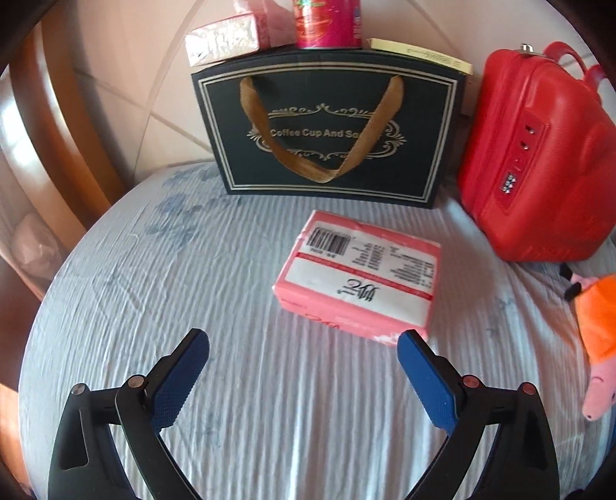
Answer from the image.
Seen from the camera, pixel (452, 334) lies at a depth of 16.9 centimeters.
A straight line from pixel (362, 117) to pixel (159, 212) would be 30.2 centimeters long.
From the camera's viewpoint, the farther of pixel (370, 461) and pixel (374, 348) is pixel (374, 348).
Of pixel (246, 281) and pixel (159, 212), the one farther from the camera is pixel (159, 212).
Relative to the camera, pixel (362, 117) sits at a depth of 18.8 centimeters.
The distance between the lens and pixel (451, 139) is 18.2 centimeters.
